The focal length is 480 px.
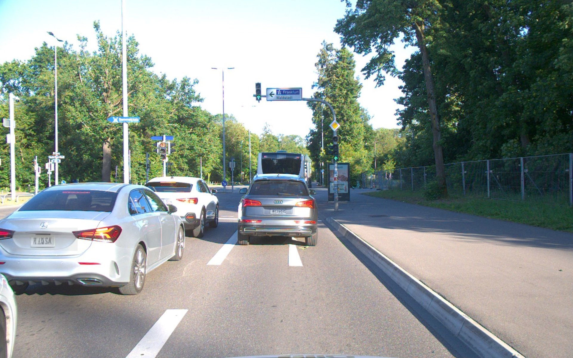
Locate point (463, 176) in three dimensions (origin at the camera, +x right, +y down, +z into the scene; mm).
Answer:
(9774, 20, 27258)

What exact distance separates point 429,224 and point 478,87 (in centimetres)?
1469

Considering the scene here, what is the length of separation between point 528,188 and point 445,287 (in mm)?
19072

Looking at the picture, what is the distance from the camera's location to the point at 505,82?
24.3 meters

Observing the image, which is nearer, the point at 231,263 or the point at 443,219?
the point at 231,263

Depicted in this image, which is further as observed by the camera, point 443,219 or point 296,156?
point 296,156

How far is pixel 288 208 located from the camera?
10.5m

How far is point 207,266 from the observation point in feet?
28.2

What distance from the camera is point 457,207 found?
19.8m

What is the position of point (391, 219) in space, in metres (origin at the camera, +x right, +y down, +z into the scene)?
(3.41, 1.39, 16.33)

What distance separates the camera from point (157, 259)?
7700 mm

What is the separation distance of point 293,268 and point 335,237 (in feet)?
16.1

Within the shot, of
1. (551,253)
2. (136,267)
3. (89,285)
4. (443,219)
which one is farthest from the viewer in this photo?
(443,219)

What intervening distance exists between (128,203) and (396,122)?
3538 centimetres

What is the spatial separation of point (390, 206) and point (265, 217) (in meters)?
14.4

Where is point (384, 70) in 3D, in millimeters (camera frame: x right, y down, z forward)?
(5758, -6223, 29813)

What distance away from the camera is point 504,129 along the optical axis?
2471 cm

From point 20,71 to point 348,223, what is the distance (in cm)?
7383

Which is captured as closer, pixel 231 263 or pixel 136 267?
pixel 136 267

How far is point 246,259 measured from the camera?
9.29 metres

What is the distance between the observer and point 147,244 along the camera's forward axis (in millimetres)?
6746

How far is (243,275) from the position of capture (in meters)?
7.75

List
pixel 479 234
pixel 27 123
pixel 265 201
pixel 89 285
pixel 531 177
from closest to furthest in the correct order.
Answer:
pixel 89 285
pixel 265 201
pixel 479 234
pixel 531 177
pixel 27 123
